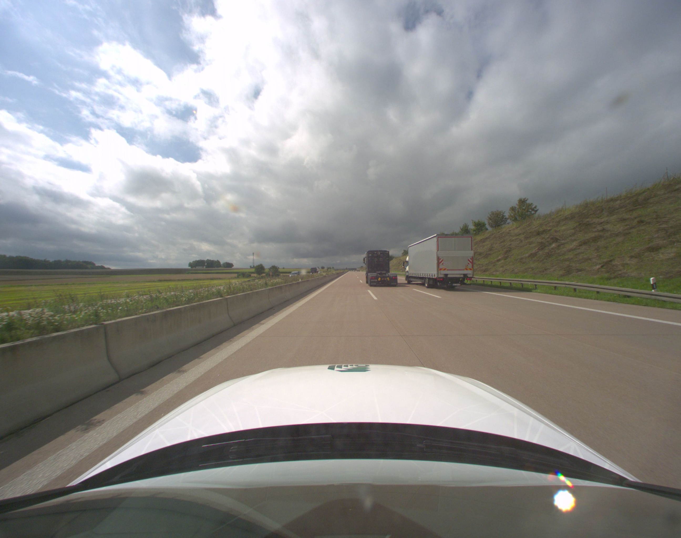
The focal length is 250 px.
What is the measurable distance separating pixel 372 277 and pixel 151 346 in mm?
18280

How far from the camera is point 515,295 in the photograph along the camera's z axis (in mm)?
13870

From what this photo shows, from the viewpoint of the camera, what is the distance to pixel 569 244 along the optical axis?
78.1 feet

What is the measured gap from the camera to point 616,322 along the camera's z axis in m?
6.99

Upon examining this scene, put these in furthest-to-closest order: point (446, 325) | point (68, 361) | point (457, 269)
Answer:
point (457, 269) → point (446, 325) → point (68, 361)

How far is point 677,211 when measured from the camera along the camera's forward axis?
17854 millimetres

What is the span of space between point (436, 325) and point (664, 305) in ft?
31.9

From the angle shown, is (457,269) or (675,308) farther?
(457,269)

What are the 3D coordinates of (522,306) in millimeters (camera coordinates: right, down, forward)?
(6923, 1519, 9929)

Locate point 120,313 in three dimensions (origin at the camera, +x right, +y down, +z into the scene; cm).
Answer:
(-357, 72, 405)

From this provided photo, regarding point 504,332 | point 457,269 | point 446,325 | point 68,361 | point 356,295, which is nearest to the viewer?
point 68,361

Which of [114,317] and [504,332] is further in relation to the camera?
[504,332]

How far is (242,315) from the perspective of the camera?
783 centimetres

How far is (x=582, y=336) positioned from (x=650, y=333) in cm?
169

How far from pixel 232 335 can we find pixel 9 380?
3670 millimetres

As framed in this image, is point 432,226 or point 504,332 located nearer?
point 504,332

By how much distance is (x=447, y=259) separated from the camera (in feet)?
54.7

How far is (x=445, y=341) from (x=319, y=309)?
5.70 meters

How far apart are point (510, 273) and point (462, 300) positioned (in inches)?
734

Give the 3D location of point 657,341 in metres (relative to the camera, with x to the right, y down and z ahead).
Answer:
(6.36, 1.49, 5.19)

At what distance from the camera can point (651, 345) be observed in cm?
487

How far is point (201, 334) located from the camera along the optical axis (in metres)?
5.62

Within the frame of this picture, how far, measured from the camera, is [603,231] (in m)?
21.8
